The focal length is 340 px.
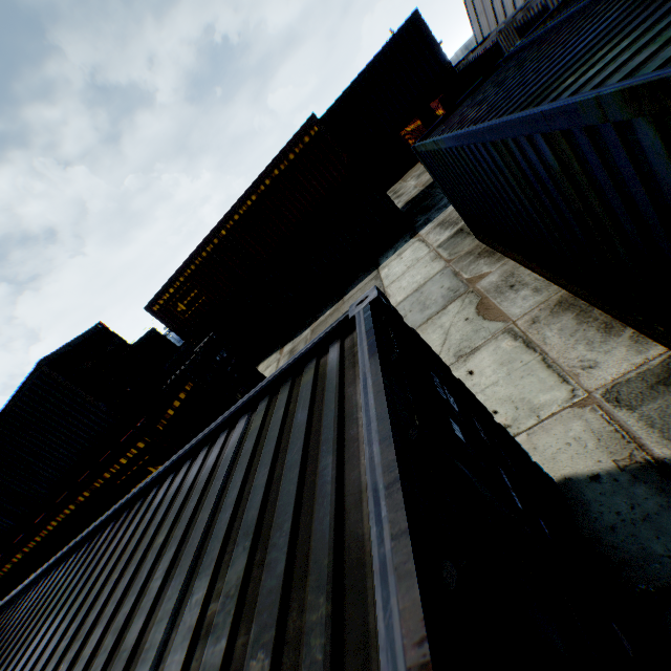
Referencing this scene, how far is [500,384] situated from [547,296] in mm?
1876

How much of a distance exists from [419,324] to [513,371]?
10.7 feet

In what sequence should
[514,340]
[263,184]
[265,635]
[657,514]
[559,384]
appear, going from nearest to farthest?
[265,635] → [657,514] → [559,384] → [514,340] → [263,184]

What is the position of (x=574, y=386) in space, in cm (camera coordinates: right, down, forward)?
(301, 64, 424)

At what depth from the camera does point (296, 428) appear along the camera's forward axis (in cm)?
219

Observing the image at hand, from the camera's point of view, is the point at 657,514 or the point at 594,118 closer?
the point at 594,118

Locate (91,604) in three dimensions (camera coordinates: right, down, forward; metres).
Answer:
(-1.92, 2.12, 2.64)

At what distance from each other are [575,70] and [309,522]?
454cm

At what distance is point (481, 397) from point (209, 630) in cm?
468

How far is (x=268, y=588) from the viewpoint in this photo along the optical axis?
135 centimetres

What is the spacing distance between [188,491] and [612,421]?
435 centimetres

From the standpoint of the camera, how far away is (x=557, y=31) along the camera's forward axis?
5.39 metres

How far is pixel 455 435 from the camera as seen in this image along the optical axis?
1933mm

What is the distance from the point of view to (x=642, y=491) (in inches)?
121

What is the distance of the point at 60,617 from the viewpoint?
296 cm

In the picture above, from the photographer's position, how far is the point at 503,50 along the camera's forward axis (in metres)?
16.7

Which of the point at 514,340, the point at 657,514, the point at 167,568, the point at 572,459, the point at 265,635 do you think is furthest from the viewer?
the point at 514,340

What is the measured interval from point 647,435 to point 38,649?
19.1 feet

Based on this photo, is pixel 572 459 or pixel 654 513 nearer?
pixel 654 513

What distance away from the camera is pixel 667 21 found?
2.45m

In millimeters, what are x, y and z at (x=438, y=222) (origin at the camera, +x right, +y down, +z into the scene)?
(3860, -4212, 12539)

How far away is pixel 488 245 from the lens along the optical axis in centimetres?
844

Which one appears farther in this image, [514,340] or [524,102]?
[514,340]
